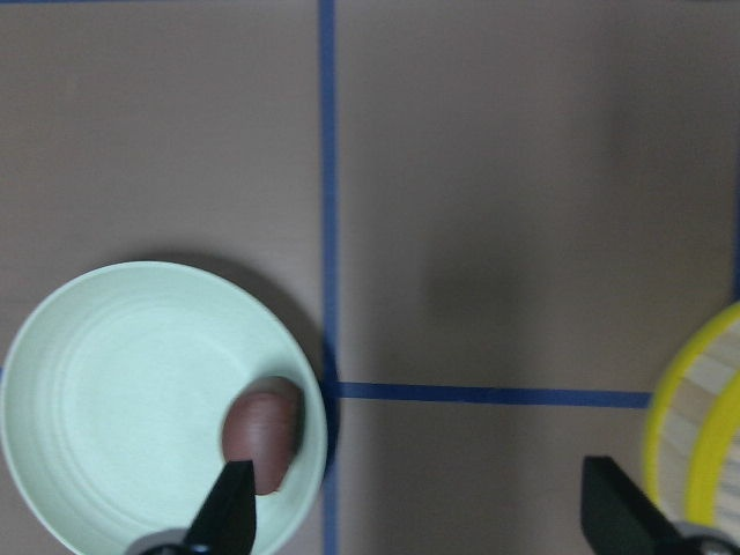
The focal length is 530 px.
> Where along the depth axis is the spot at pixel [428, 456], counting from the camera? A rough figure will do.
0.34 meters
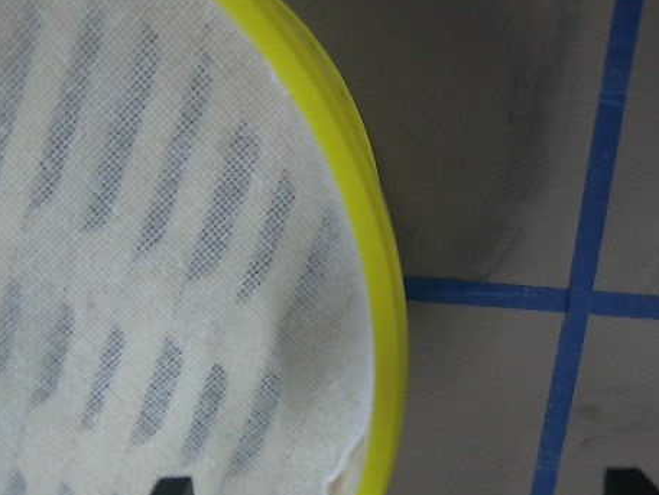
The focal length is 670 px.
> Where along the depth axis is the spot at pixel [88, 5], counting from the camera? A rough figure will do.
0.15 meters
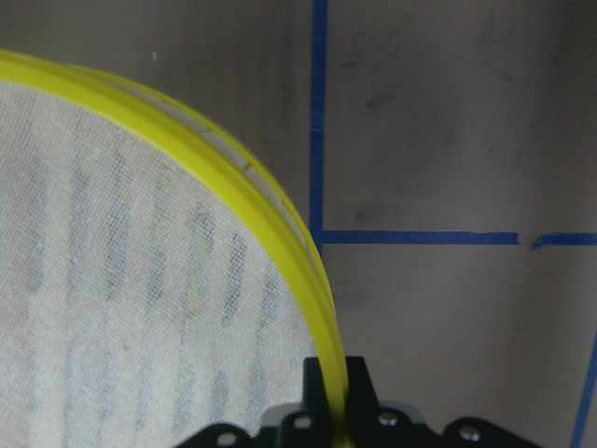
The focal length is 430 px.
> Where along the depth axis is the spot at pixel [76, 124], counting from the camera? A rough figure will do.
0.15 meters
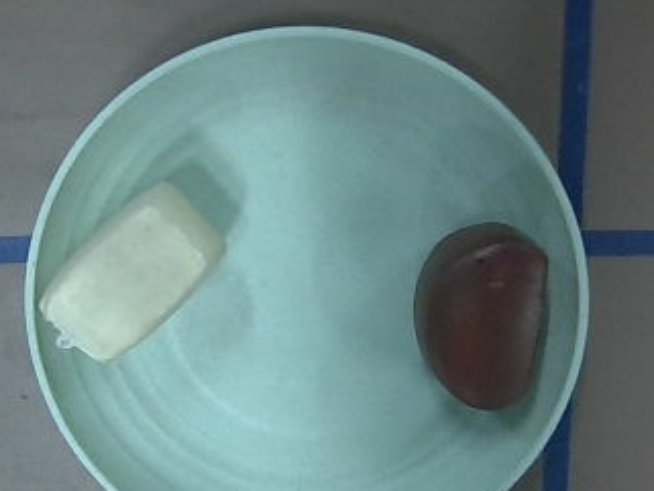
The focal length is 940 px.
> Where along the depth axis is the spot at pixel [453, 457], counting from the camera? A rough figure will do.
0.36 meters
